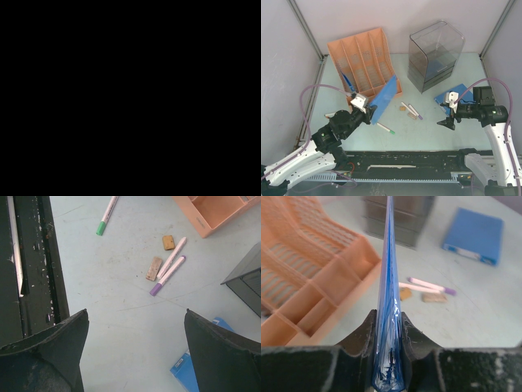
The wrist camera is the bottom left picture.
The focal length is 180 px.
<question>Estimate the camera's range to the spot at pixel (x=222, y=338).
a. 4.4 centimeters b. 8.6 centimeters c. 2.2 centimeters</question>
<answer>b</answer>
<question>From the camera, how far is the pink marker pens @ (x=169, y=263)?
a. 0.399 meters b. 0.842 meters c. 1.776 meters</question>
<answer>a</answer>
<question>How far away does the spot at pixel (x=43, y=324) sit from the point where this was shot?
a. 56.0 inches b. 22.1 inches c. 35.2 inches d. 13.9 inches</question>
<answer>d</answer>
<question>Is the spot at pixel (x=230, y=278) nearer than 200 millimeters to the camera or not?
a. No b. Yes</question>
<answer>a</answer>
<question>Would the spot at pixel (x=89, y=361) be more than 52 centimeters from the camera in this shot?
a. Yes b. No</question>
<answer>b</answer>
